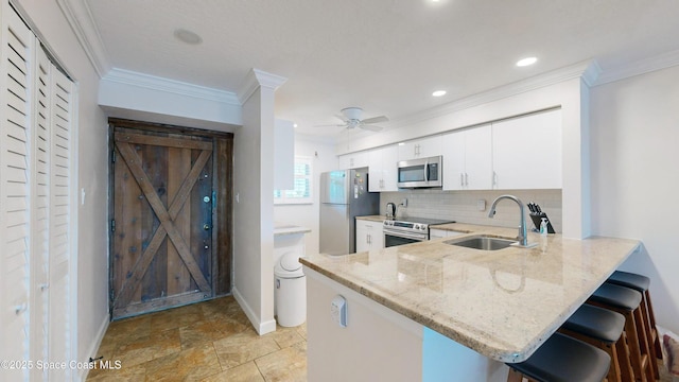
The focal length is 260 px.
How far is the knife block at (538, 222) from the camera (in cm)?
267.9
